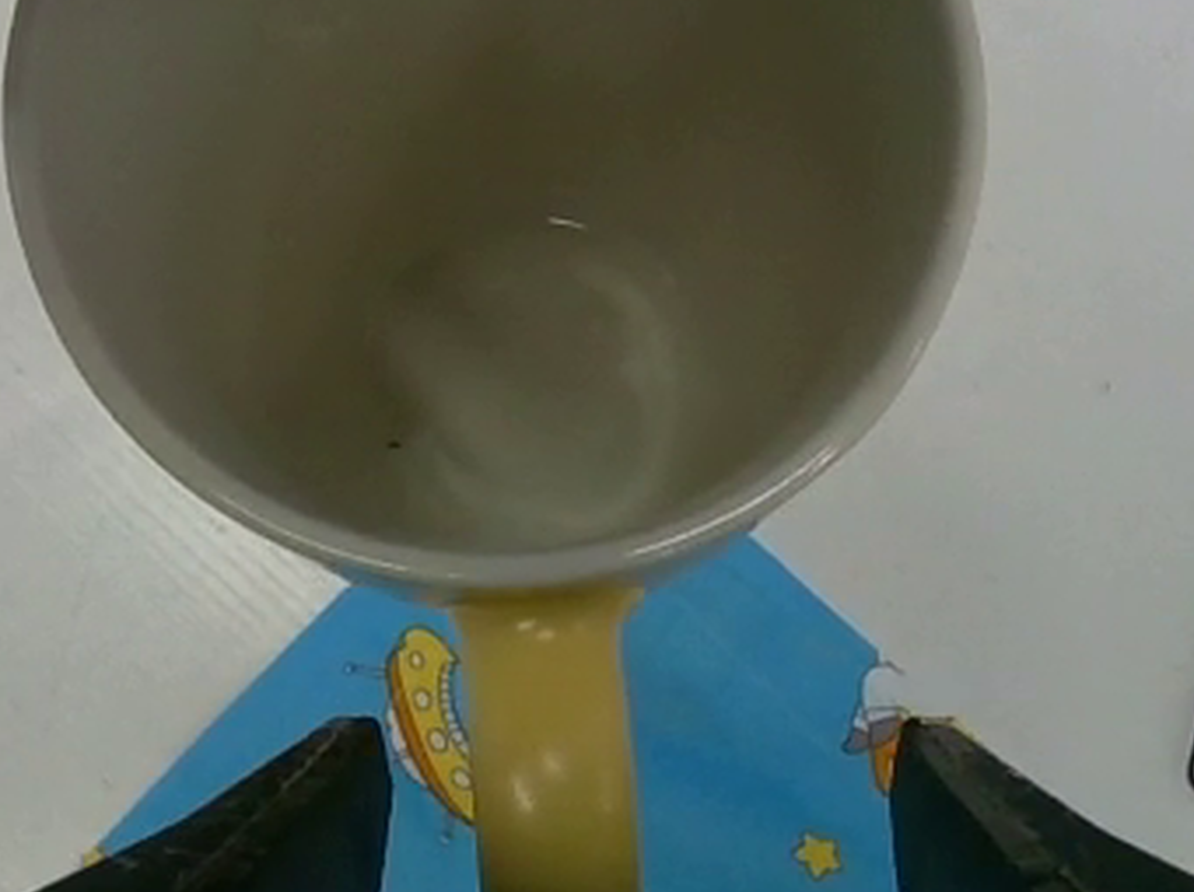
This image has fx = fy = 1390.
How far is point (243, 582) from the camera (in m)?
0.356
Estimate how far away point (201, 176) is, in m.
0.132
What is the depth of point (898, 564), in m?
0.381
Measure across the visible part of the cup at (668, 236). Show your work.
Actual size ≈ 7.2 cm
Edge pixels: (250, 524), (971, 28)
Size in pixels = sqrt((971 - 250)^2 + (524 - 28)^2) = 875 px
